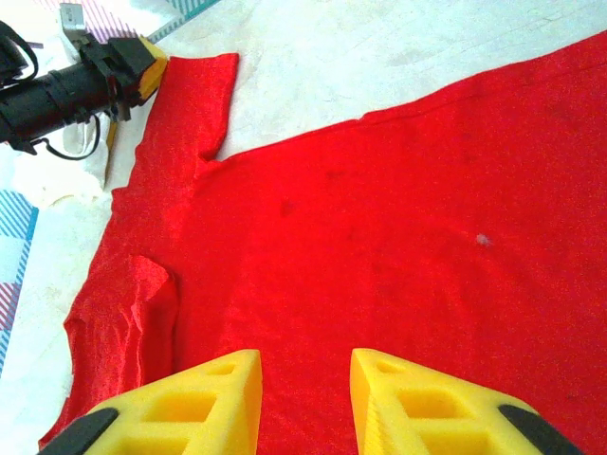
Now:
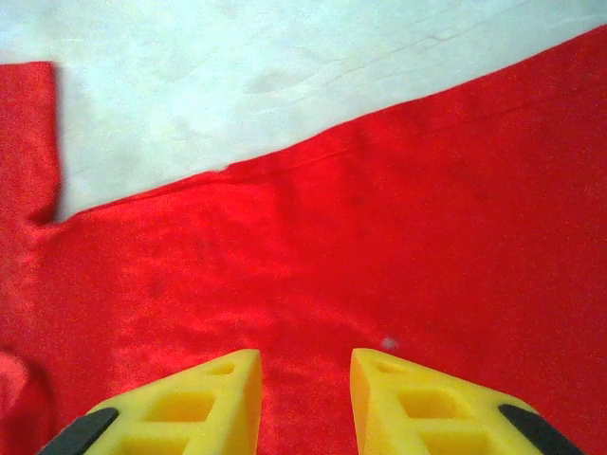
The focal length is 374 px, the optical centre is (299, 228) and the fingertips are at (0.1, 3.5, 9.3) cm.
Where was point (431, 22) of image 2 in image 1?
[543, 8]
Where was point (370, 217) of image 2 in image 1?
[477, 148]
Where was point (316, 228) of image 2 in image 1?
[430, 158]
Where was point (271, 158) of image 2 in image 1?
[400, 108]
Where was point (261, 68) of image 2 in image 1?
[401, 49]
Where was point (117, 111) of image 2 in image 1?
[279, 84]
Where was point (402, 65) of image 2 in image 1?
[516, 40]
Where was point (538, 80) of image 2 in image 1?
out of view
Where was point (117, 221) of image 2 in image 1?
[264, 160]
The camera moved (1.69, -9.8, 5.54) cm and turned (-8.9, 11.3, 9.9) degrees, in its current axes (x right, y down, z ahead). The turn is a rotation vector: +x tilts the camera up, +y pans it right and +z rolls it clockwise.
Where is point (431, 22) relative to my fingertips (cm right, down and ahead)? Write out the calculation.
Same point in image 1: (543, 8)
Lens distortion: small
With the camera's turn undone = (543, 8) rotated by (8.9, -11.3, -9.9) degrees = (425, -86)
Shift in y = -86 − 22 = -108 px
Pixels from centre = -86 − 228 = -314 px
Depth = (focal length × move down − pixels from centre × move ahead) / shift = (374 × (-9.8) − (-314) × 5.54) / (-108) = (-3665.2 − (-1739.56)) / (-108) = -1925.64 / (-108) = 17.8 cm
Right of the camera ≈ 6.4 cm
Down from the camera ≈ -9.9 cm
From the fingertips = (right, down, depth) − fingertips = (6.4, -9.9, 17.8) − (0.1, 3.5, 9.3) = (6.3, -13.4, 8.5) cm
Between the fingers? no
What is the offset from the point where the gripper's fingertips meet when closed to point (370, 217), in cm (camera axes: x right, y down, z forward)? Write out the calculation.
Same point in image 1: (477, 148)
Lens distortion: small
With the camera's turn undone = (477, 148) rotated by (8.9, -11.3, -9.9) degrees = (379, 69)
Shift in y = 69 − 217 = -148 px
Pixels from centre = 69 − 228 = -159 px
Depth = (focal length × move down − pixels from centre × move ahead) / shift = (374 × (-9.8) − (-159) × 5.54) / (-148) = (-3665.2 − (-880.86)) / (-148) = -2784.34 / (-148) = 18.8 cm
Right of the camera = (x − centre x) × depth / focal length = (370 − 299) × 18.8 / 374 = 3.6 cm
Down from the camera = (y − centre y) × depth / focal length = (217 − 228) × 18.8 / 374 = -0.6 cm
From the fingertips = (right, down, depth) − fingertips = (3.6, -0.6, 18.8) − (0.1, 3.5, 9.3) = (3.5, -4.1, 9.5) cm
Between the fingers? no
